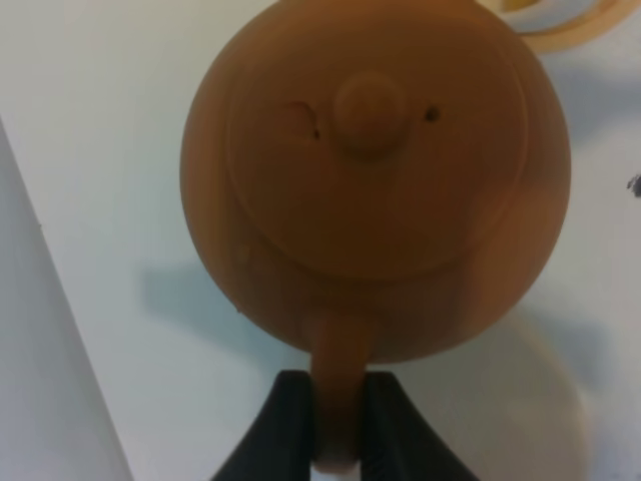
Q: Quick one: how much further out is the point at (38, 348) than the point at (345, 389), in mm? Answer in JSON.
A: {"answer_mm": 241}
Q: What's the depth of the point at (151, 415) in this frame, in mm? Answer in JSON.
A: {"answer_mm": 328}
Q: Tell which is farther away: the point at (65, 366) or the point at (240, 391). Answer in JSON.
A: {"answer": "point at (65, 366)"}
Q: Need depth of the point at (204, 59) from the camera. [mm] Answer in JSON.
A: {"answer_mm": 250}
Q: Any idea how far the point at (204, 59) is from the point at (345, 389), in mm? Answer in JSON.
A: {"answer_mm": 183}
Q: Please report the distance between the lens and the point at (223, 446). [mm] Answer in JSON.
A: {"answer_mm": 307}
